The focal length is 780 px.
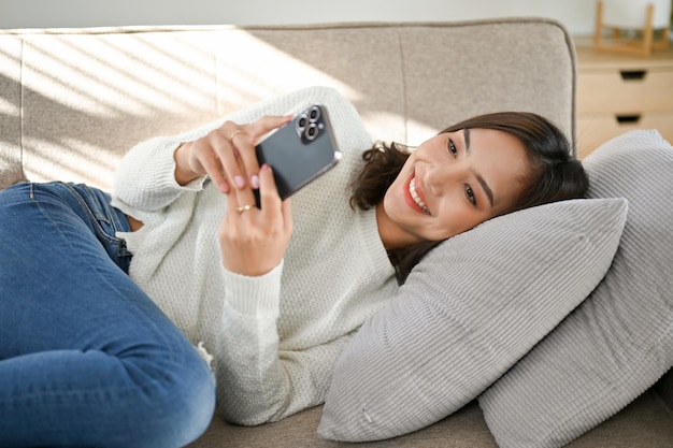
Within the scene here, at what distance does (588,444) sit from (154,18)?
2120 millimetres

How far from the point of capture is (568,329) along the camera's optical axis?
1.21m

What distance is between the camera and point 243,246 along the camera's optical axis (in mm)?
1073

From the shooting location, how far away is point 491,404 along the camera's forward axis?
121 centimetres

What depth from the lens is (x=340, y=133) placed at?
1.58 meters

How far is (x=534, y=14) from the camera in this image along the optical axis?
3.09 meters

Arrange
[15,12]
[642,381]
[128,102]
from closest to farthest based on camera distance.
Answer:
1. [642,381]
2. [128,102]
3. [15,12]

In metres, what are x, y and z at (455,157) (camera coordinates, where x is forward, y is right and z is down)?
(1.42, 0.22, -0.12)

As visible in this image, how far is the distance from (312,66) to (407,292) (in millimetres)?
754

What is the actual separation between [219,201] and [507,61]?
88cm

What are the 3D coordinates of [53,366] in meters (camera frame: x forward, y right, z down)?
(1.00, -0.36, 0.18)

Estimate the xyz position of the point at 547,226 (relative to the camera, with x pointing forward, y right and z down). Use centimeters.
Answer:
(122, 33, 0)

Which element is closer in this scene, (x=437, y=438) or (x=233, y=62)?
(x=437, y=438)

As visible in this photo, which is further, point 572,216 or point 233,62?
point 233,62

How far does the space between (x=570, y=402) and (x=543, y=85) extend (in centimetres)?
100

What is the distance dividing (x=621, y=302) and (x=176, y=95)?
1109mm

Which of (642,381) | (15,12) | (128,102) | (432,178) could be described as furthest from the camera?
(15,12)

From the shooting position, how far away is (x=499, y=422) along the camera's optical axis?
3.89 ft

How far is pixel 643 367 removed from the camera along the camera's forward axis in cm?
115

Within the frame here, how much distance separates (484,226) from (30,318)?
0.74m

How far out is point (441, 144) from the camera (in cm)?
144

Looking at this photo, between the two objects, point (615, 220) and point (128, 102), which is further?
point (128, 102)

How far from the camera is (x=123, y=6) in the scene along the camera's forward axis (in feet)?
8.71
